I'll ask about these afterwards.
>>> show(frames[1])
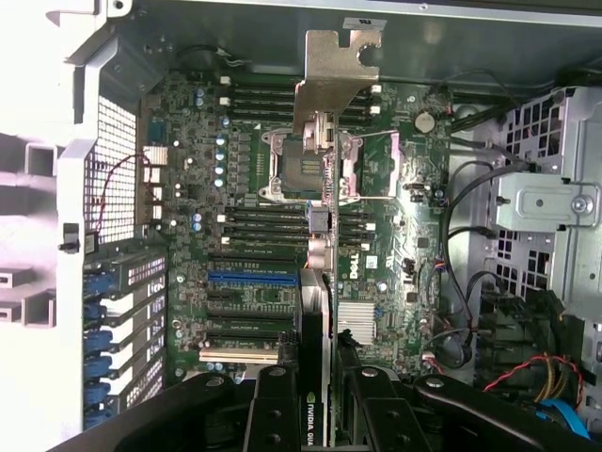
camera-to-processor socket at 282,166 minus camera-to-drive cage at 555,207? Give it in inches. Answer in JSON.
{"result_in": 3}
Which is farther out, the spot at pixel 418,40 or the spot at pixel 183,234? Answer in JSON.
{"result": "spot at pixel 183,234"}
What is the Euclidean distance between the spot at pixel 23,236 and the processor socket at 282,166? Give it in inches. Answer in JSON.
{"result_in": 11}
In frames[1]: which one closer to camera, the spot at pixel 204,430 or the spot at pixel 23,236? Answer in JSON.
{"result": "spot at pixel 204,430"}
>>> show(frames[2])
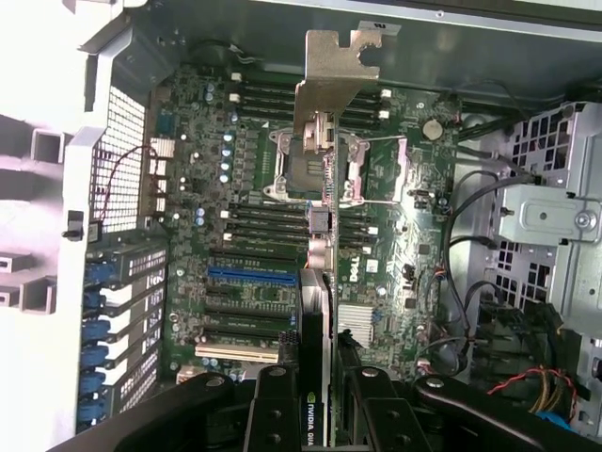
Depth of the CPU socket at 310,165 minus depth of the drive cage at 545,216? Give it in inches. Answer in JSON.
{"result_in": 3}
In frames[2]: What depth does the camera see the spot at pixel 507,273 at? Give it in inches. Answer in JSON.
{"result_in": 15}
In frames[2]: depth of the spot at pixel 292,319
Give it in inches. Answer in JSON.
{"result_in": 15}
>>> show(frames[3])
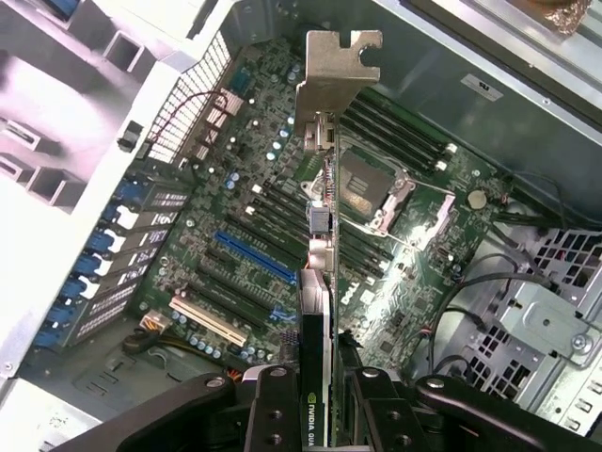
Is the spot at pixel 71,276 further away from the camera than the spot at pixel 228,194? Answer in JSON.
{"result": false}
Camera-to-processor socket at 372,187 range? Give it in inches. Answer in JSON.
{"result_in": 15}
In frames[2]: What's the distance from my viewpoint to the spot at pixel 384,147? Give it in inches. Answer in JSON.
{"result_in": 15}
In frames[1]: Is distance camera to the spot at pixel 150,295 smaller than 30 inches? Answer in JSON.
{"result": true}
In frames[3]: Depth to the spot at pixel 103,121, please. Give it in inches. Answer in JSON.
{"result_in": 15}
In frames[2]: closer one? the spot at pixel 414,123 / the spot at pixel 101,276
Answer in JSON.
{"result": "spot at pixel 101,276"}
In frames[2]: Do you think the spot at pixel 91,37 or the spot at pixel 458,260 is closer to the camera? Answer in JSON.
{"result": "spot at pixel 91,37"}
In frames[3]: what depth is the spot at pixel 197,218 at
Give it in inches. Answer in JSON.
{"result_in": 15}
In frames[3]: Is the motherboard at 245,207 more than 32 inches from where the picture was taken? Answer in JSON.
{"result": false}
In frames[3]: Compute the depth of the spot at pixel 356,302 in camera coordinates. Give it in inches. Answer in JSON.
{"result_in": 15}
